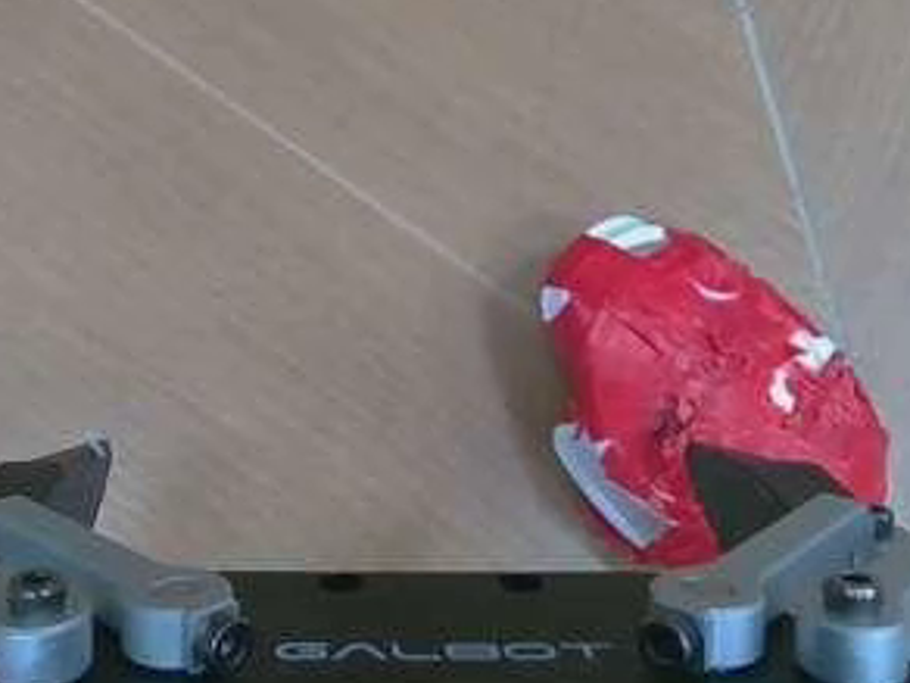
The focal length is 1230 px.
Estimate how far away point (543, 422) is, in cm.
30.9
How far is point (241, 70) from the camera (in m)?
0.334
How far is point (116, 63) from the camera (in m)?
0.332
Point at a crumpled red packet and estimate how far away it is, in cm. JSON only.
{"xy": [708, 375], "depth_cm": 27.8}
